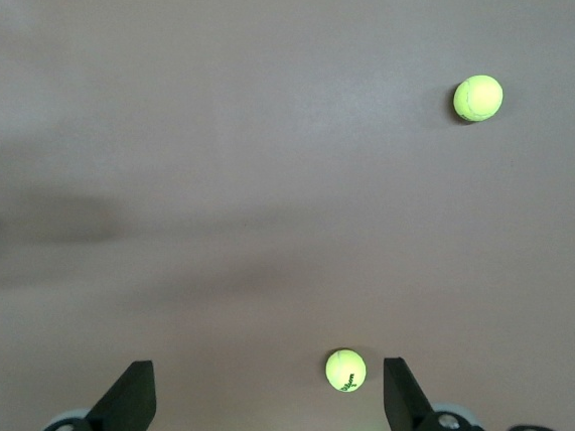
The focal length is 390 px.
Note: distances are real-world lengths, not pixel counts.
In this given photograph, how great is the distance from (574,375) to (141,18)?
95.6cm

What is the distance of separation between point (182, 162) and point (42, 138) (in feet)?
0.78

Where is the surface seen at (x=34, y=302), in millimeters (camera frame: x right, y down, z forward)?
(-457, 158, 705)

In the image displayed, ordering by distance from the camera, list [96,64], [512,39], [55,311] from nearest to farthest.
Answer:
[512,39] → [96,64] → [55,311]

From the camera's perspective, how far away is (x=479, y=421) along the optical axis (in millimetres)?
703

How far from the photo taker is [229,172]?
65.0 cm

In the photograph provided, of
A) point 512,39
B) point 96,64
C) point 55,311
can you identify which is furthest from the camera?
point 55,311

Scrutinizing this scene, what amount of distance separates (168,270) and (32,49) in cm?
41.6

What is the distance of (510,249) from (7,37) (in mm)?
890

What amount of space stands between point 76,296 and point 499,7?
84.8 centimetres

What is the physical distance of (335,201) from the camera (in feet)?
2.13

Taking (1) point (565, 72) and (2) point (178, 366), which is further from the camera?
(2) point (178, 366)

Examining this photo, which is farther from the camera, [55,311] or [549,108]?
[55,311]

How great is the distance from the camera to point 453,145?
0.62 metres

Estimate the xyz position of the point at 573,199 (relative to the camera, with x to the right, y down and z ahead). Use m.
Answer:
(0.472, -0.026, 0.627)

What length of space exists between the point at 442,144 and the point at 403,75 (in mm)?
127

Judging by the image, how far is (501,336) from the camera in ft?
2.21

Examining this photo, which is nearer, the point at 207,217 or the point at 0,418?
the point at 207,217

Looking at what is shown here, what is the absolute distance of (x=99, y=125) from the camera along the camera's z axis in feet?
2.12

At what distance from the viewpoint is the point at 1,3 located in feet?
2.04

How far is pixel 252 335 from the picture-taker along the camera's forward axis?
0.70 metres

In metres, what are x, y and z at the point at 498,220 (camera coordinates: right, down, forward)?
(0.353, 0.008, 0.640)

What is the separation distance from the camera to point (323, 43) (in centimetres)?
60.8
